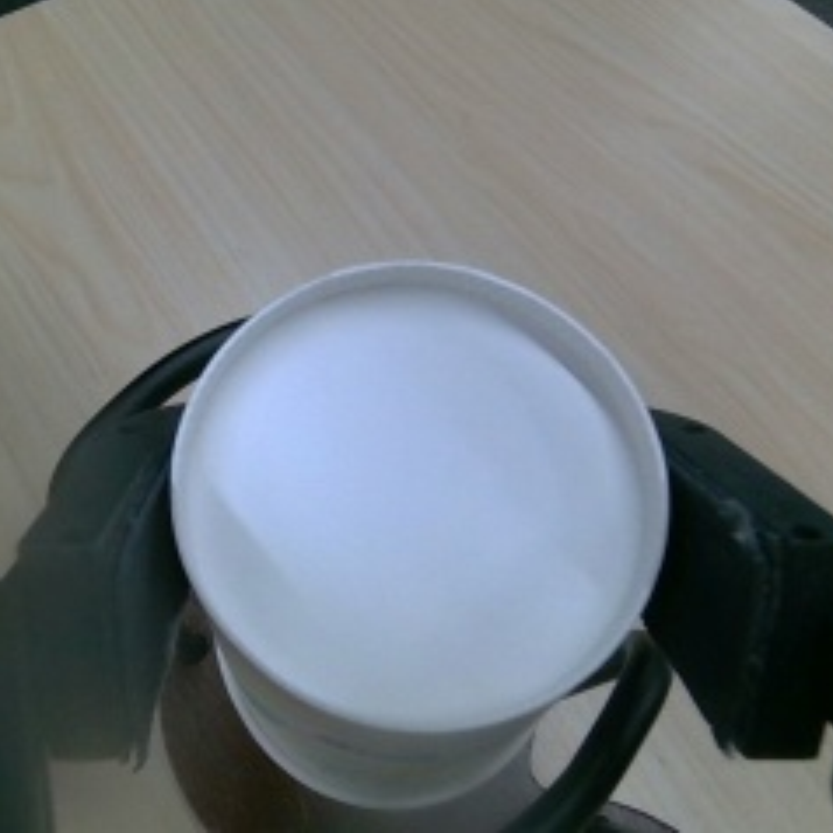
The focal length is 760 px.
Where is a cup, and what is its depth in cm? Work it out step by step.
Pixel: (418, 491)
Opposite edges: (228, 342), (572, 686)
Span in pixels = √((572 − 228)² + (686 − 342)²) = 486 px
Real span ≈ 5.2 cm
Depth = focal length × real span / span in pixels = 760 × 5.2 / 486 = 8.1 cm
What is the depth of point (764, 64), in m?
0.34
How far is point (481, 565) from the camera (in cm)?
8.0
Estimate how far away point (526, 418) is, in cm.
8.7
